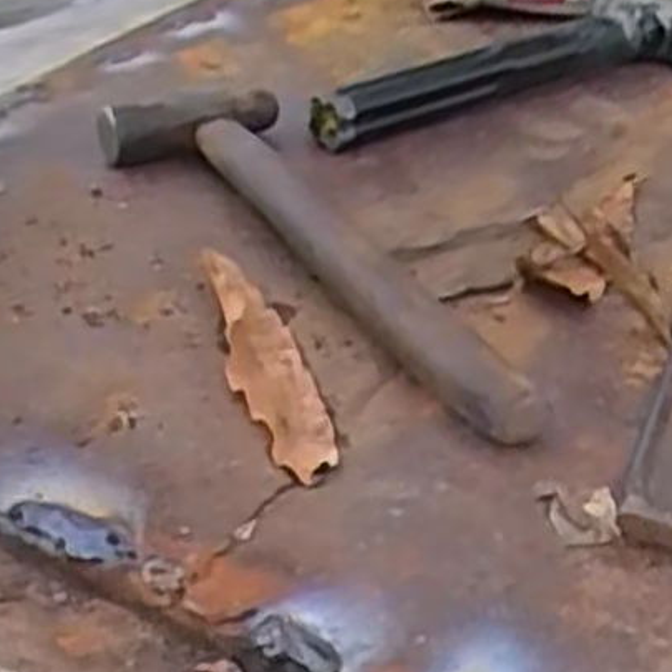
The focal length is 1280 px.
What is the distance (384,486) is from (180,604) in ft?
0.270

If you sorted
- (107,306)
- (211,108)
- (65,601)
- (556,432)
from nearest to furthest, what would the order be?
(65,601) → (556,432) → (107,306) → (211,108)

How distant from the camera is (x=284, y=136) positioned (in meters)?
0.650

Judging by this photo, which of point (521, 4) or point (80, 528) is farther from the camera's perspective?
point (521, 4)

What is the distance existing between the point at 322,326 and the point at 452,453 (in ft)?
0.329

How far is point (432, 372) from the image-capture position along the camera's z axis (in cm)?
44.7

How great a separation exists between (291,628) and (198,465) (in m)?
0.081

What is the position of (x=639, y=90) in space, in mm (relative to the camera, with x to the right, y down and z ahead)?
(176, -142, 751)

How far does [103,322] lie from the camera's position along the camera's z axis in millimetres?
500

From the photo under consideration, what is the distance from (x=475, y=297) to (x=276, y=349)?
0.093m

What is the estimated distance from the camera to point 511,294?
53.1 cm

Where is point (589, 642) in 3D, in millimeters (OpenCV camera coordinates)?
(71, 86, 354)

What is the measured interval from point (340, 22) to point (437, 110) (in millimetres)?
187

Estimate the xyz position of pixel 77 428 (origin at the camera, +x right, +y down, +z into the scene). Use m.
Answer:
(-0.088, 0.032, 0.435)

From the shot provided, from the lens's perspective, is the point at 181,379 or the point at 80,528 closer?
the point at 80,528

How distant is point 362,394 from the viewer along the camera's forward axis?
465 millimetres

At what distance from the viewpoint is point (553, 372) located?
476mm

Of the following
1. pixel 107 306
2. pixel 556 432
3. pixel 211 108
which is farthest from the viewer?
pixel 211 108

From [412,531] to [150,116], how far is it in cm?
29.9

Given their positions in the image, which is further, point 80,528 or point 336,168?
point 336,168

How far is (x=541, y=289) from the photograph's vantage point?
52.8 cm

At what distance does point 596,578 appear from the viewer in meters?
0.377

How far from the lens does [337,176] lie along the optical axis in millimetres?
622
